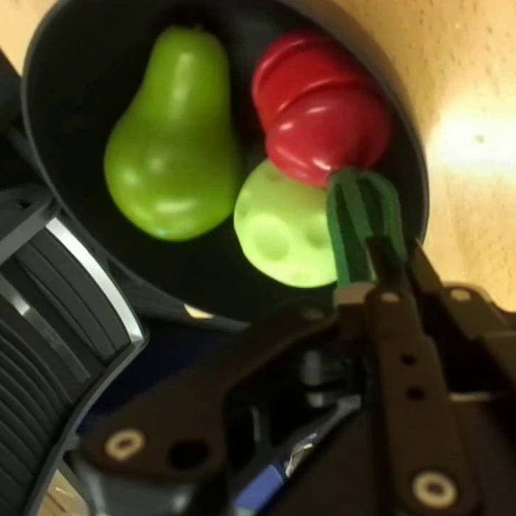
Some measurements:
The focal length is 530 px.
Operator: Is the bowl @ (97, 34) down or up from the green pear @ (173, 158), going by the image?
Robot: up
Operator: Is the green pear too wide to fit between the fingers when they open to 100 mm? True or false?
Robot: False.
